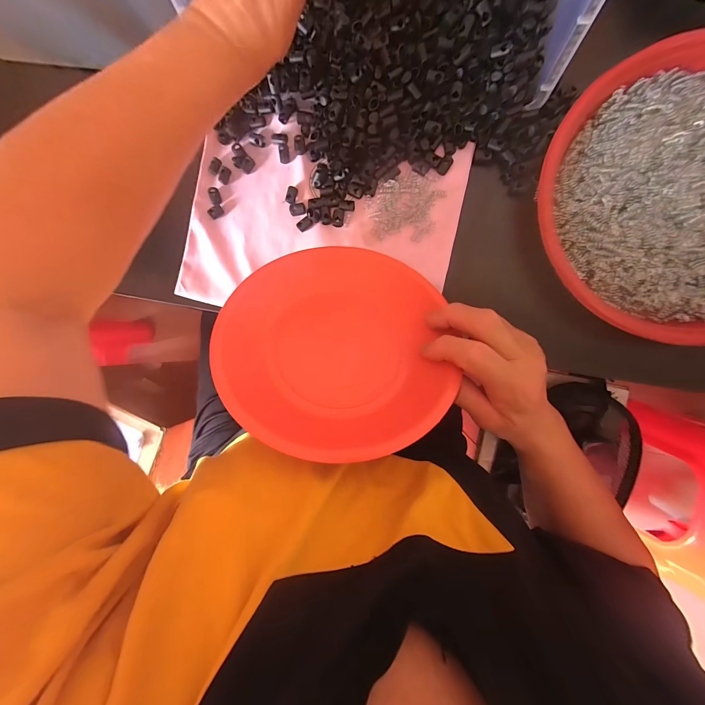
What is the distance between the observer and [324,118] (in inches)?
11.13

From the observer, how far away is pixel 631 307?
263mm

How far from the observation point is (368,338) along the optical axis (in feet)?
0.91

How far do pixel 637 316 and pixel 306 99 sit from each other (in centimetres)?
36.0

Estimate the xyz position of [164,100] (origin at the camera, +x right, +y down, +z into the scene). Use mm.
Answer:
(-113, -151, 181)

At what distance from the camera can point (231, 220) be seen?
1.010ft

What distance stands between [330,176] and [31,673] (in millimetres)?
345

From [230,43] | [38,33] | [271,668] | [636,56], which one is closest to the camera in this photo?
[271,668]

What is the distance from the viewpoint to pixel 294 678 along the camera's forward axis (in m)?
0.13

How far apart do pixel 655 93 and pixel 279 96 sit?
0.32m

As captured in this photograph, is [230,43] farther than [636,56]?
No

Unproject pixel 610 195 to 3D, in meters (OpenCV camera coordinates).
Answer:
(0.211, -0.128, 0.246)

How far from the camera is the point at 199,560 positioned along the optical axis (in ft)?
0.50

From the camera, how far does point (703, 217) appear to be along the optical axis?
0.23 meters

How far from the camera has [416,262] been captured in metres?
0.29

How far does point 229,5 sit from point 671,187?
0.33 meters

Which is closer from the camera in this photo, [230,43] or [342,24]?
[230,43]

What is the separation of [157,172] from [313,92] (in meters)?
0.17

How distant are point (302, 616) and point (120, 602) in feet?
0.27

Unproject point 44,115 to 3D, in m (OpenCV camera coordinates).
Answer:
(-0.170, -0.131, 0.166)

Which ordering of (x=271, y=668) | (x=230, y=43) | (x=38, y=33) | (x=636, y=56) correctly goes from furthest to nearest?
(x=38, y=33), (x=636, y=56), (x=230, y=43), (x=271, y=668)

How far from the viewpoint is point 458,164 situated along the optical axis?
27.9cm

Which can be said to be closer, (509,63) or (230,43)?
(230,43)
